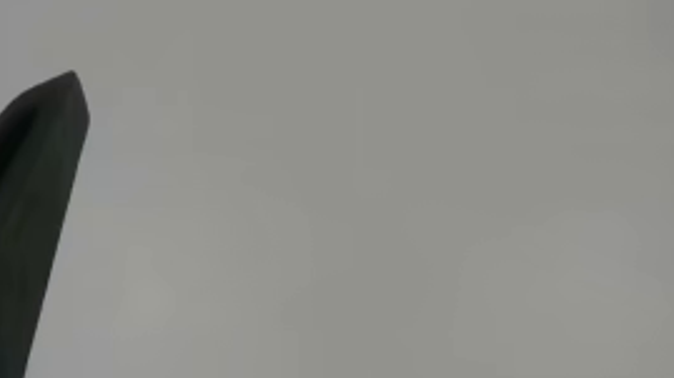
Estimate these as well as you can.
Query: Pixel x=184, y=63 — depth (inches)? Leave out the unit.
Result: 13.8
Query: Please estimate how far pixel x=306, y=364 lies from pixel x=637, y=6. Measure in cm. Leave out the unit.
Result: 24.4
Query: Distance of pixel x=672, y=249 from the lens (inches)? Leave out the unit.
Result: 11.1
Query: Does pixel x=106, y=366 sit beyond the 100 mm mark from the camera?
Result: yes
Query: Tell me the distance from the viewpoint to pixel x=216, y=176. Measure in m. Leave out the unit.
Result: 0.306
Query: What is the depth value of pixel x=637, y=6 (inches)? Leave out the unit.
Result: 15.0
